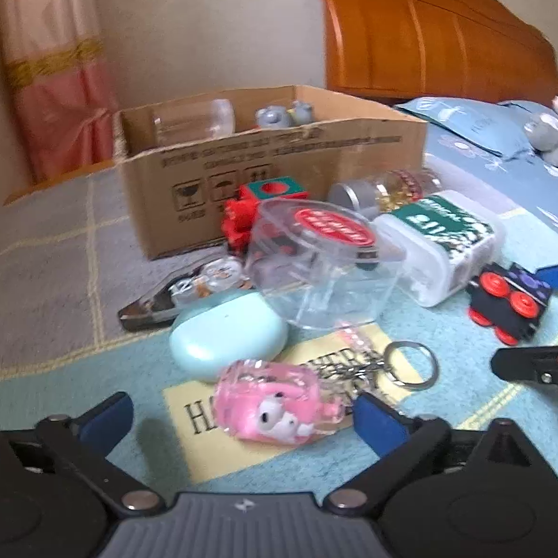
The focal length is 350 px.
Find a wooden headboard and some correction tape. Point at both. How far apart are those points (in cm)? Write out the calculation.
Wooden headboard: at (391, 46), depth ≈ 82.4 cm
Correction tape: at (262, 401), depth ≈ 12.8 cm
Difference across the image ≈ 100.4 cm
Depth difference = 82.4 - 12.8 = 69.6 cm
Distance = √(difference across the image² + depth difference²) = √(100.4² + 69.6²) = 122.2 cm
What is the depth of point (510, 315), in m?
0.15
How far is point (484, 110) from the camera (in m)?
0.80
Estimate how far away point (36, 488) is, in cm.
5.4
